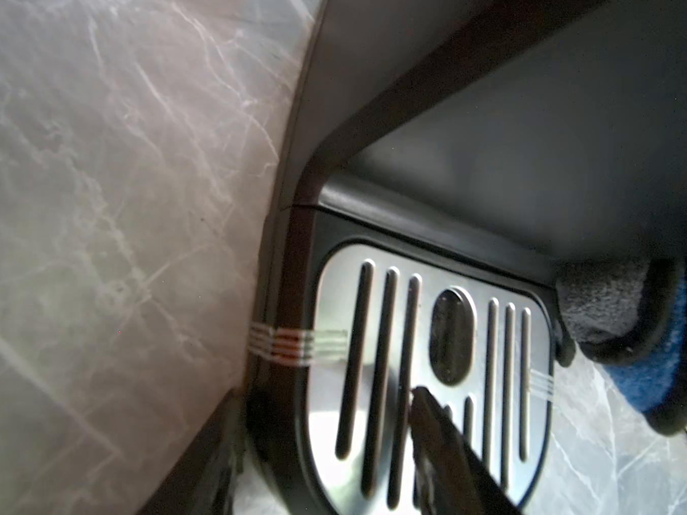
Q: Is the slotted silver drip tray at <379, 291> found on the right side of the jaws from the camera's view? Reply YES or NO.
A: YES
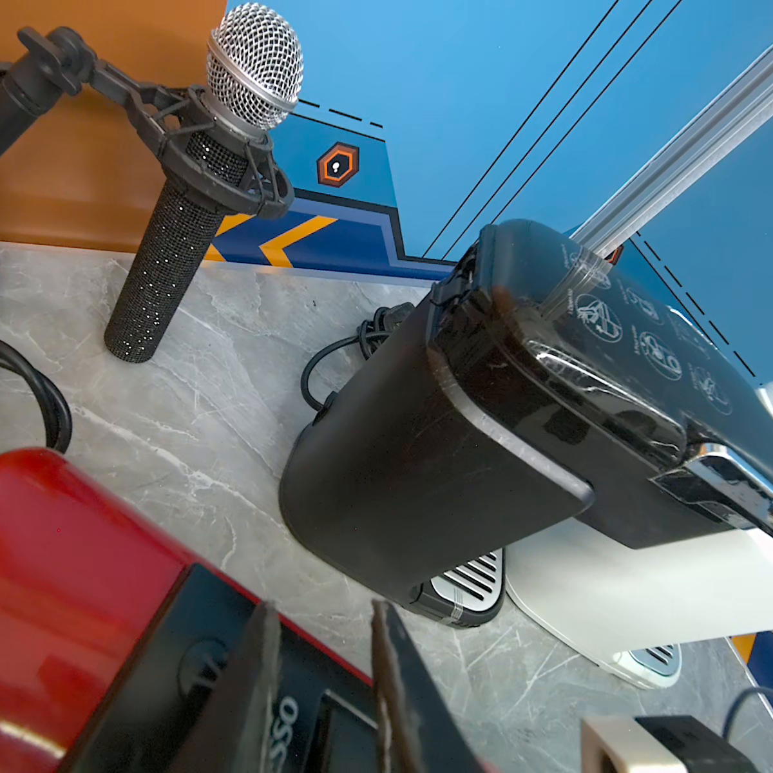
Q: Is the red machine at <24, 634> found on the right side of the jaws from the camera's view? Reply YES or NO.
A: NO
